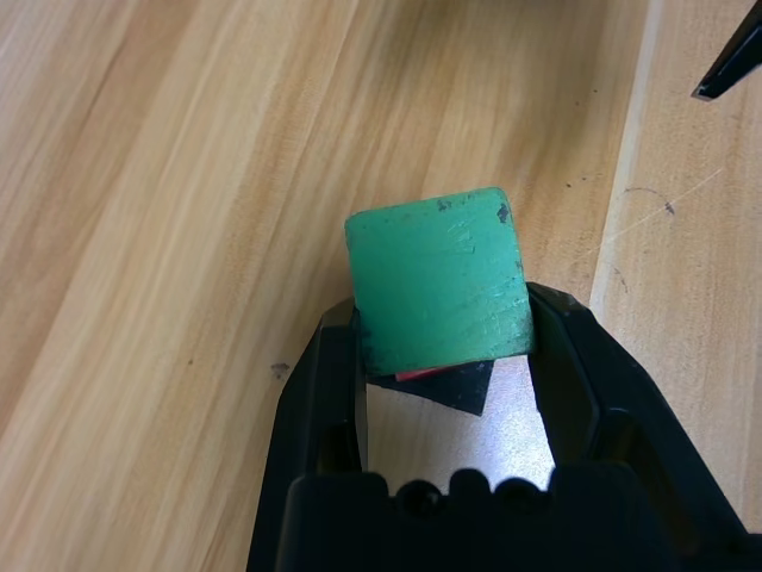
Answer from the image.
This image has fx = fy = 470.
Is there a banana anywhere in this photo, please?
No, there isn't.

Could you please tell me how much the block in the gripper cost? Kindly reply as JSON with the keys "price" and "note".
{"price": null, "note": "Sorry, the price can't be told from the photo."}

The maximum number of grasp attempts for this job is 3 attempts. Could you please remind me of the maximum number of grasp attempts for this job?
The maximum is 3 attempts.

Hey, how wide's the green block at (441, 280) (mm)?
42 mm.

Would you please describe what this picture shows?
A black gripper is holding a green block with worn, chipped paint above a light wood-grain surface, with a dark flat shape and a bit of red visible just behind the block.

